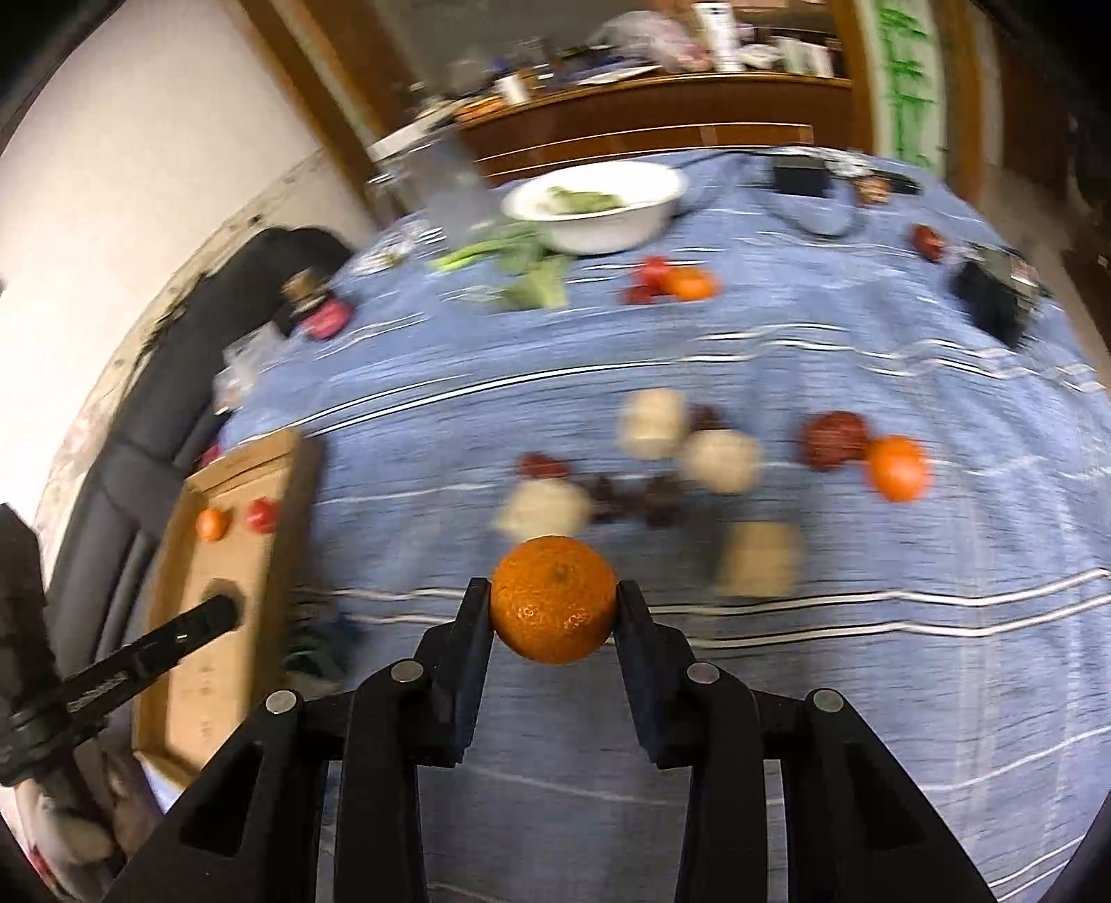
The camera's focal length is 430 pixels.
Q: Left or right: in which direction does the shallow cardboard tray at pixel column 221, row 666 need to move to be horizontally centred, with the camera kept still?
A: Right.
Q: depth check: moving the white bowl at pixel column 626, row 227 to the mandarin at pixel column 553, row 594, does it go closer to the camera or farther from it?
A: Closer.
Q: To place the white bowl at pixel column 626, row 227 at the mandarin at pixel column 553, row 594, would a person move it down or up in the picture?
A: Down.
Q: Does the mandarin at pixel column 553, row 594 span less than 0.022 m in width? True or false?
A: False.
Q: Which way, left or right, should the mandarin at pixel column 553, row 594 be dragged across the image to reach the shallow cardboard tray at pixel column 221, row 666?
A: Left.
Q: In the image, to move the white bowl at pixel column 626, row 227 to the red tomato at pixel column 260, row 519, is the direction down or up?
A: Down.
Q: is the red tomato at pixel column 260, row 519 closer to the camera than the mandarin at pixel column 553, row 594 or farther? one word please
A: Farther.
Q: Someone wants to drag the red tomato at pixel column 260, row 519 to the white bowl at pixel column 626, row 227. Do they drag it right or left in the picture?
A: Right.
